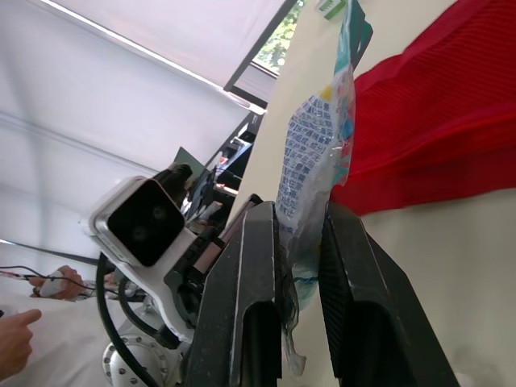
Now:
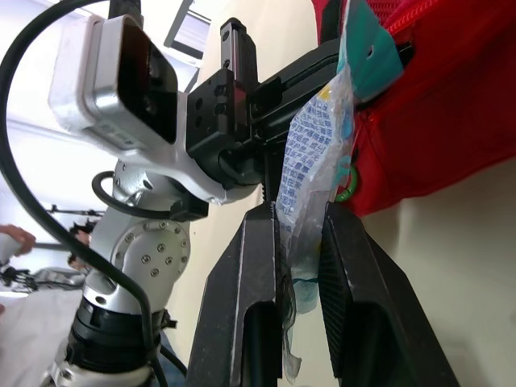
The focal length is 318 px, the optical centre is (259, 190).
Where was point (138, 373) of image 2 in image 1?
hidden
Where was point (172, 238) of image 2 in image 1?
hidden
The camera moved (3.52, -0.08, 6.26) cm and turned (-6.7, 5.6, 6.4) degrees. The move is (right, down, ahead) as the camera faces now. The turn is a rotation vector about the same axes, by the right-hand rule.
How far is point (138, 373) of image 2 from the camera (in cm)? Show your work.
Match in image 1: hidden, so can't triangulate
Estimated depth ≈ 22.6 cm
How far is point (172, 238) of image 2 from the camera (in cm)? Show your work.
Match in image 1: hidden, so can't triangulate
Estimated depth ≈ 22.6 cm
